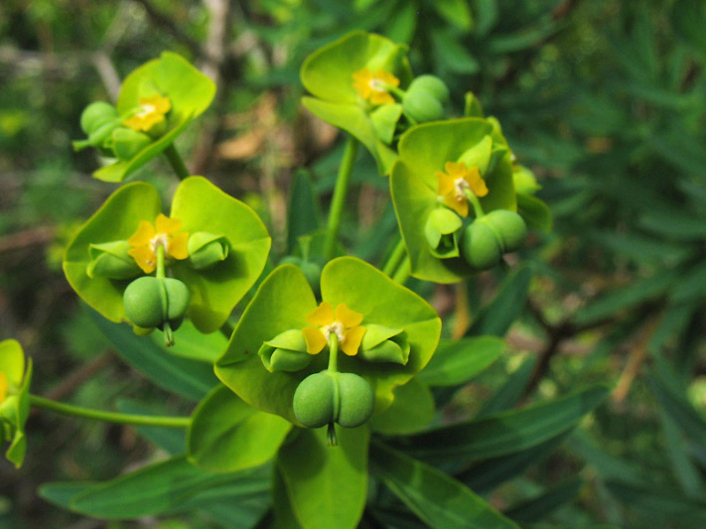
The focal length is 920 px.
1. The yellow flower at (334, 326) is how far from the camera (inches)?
3.4
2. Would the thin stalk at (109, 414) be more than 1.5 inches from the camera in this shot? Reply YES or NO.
YES
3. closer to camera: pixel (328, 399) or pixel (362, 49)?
pixel (328, 399)
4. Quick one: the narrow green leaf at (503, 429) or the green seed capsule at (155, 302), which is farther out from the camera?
narrow green leaf
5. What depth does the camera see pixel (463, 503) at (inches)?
4.2
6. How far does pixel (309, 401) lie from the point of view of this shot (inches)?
3.2
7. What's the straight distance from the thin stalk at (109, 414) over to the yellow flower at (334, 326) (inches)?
1.1
